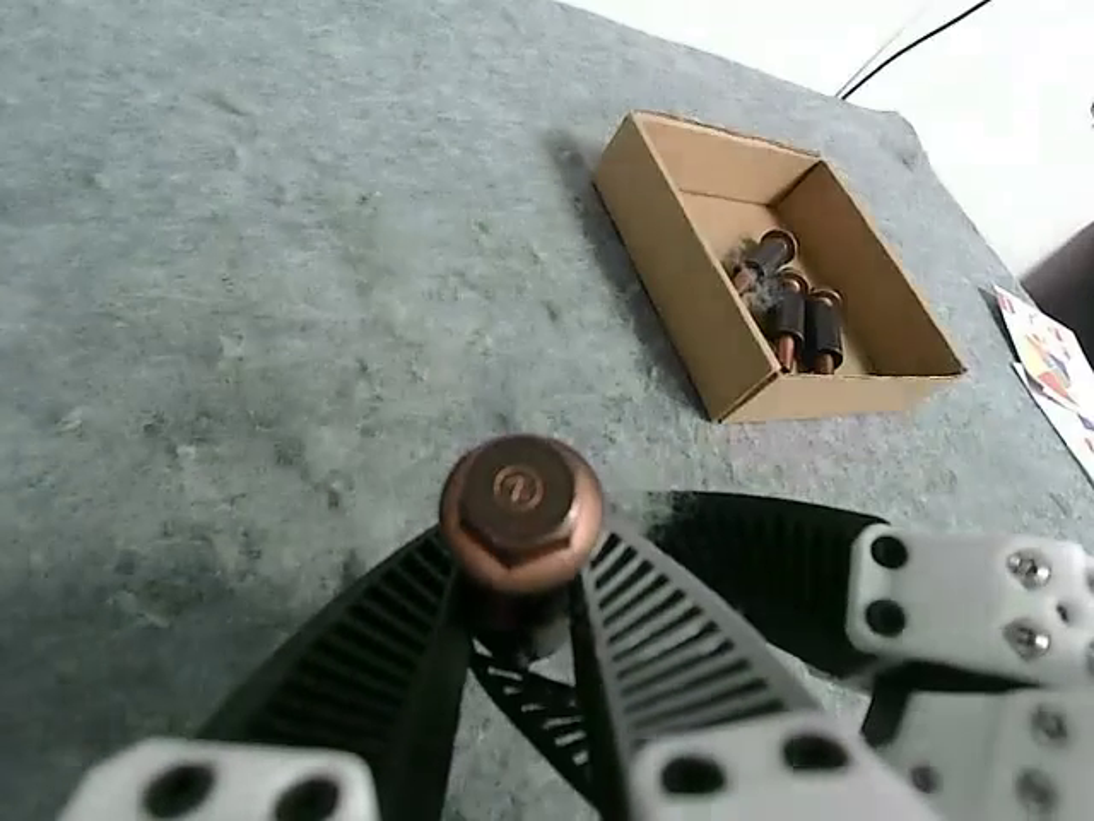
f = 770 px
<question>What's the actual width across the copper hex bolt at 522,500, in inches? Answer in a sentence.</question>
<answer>In reality, the copper hex bolt at 522,500 is 0.9 in wide.</answer>
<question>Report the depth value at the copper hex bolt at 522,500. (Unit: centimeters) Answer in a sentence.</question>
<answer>From the viewpoint of this photo, the copper hex bolt at 522,500 is 10.6 cm away.</answer>
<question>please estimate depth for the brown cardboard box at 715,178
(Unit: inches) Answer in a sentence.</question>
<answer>From the viewpoint of this photo, the brown cardboard box at 715,178 is 15.7 in away.</answer>
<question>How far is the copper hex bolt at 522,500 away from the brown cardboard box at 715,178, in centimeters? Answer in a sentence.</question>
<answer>Measured in 3D, the distance from the copper hex bolt at 522,500 to the brown cardboard box at 715,178 is 33.3 cm.</answer>
